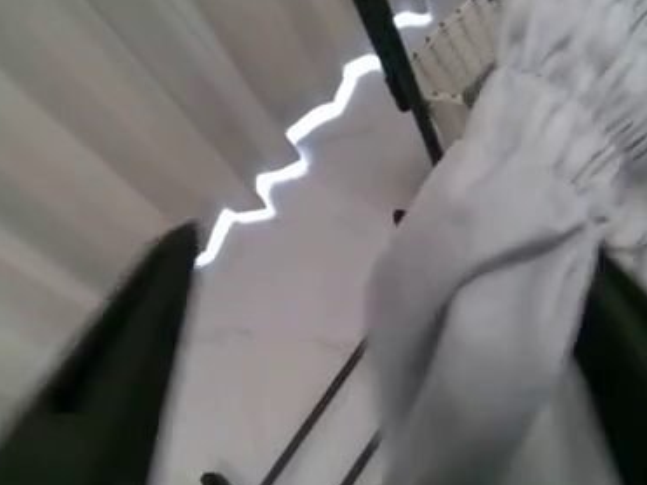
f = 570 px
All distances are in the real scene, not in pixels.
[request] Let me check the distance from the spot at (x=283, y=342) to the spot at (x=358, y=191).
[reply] Approximately 1.4 feet.
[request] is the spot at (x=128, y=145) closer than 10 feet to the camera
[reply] Yep.
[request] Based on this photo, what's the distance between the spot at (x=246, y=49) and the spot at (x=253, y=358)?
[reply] Approximately 2.4 feet.
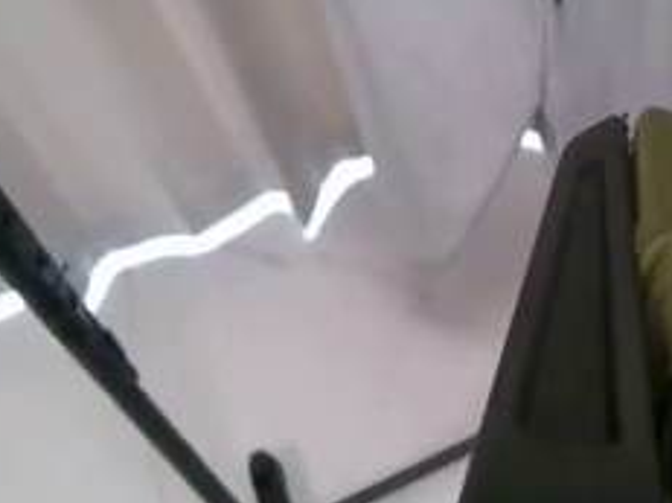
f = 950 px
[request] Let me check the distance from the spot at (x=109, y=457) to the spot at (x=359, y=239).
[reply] Approximately 1.6 feet.
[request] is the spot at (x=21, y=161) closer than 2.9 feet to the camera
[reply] Nope.
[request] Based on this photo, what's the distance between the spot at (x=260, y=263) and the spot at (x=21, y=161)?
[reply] Approximately 1.3 feet.
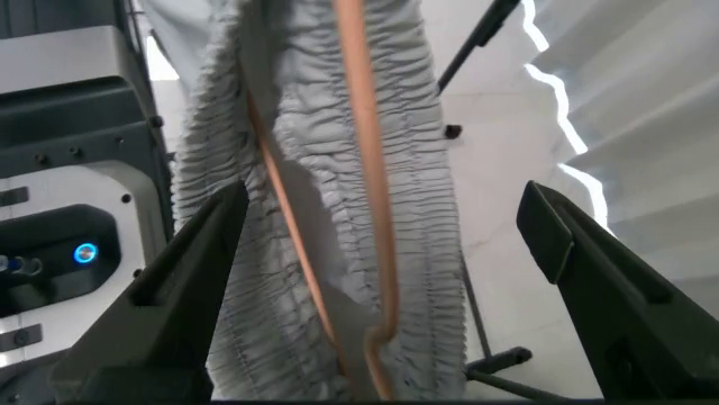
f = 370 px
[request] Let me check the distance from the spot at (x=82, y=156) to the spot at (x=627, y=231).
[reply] Approximately 4.7 feet.
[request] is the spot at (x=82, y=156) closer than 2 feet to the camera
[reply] Yep.
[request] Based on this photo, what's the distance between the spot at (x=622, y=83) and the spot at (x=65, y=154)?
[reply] Approximately 4.6 feet.
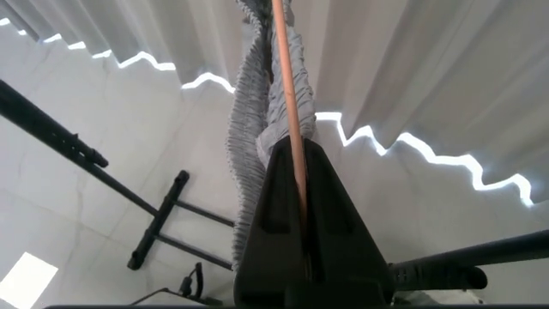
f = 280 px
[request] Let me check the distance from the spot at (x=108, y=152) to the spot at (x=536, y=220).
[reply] Approximately 5.9 feet.
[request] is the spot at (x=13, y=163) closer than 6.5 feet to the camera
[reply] Yep.
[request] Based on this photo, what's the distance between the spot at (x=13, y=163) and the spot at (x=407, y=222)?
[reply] Approximately 5.4 feet.
